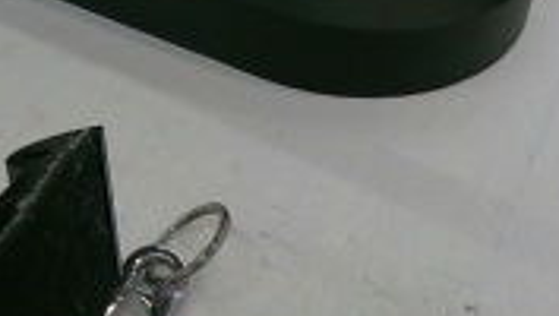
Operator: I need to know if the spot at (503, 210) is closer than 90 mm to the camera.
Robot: nope
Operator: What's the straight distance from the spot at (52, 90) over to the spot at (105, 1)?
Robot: 45 mm
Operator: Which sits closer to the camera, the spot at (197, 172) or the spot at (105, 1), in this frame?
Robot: the spot at (197, 172)
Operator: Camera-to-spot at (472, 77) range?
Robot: 256 mm
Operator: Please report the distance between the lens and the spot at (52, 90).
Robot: 248 mm
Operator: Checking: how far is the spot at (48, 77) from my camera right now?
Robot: 252 mm
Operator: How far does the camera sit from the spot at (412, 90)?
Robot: 246 mm
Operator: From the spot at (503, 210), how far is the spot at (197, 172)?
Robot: 97 mm
